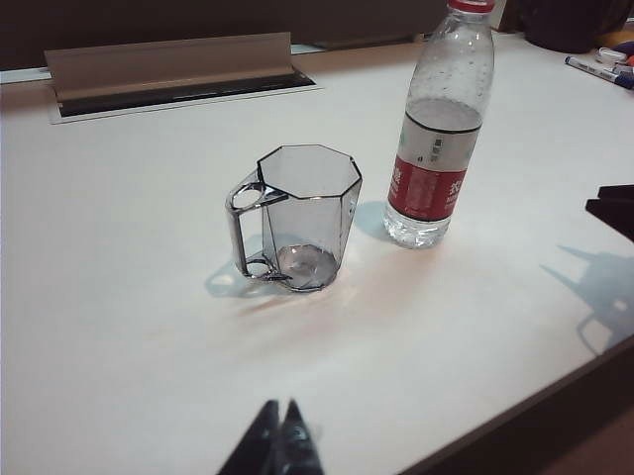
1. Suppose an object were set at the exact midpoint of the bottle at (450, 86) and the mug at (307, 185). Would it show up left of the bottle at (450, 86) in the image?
Yes
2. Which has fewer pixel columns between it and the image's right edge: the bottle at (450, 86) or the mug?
The bottle
